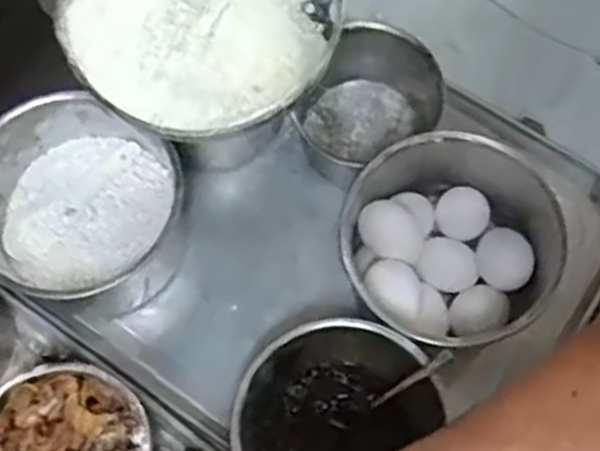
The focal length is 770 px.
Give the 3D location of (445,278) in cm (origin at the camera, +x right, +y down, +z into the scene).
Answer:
(11.6, 4.2, 61.1)

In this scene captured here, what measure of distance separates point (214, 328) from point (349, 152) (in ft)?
0.642

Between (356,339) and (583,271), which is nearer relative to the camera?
(356,339)

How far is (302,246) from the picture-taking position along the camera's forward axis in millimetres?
654

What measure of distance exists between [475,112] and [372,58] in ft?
0.334

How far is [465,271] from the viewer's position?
60.7 cm

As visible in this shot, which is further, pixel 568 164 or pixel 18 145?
pixel 568 164

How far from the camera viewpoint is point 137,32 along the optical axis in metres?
0.589

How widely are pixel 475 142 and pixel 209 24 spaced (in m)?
0.213

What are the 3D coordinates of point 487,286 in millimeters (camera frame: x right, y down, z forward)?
(145, 47, 590)

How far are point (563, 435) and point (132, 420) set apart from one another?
285mm

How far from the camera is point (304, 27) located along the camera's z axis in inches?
23.22

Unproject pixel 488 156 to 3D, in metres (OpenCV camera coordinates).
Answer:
(0.142, -0.052, 0.579)

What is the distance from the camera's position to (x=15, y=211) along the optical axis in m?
0.609

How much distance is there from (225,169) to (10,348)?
22.7 cm

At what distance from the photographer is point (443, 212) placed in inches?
24.31

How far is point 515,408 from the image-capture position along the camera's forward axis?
0.394 metres

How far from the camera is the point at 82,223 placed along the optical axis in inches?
23.98

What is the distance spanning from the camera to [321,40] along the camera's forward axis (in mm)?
585

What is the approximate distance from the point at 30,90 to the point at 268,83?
36.6cm
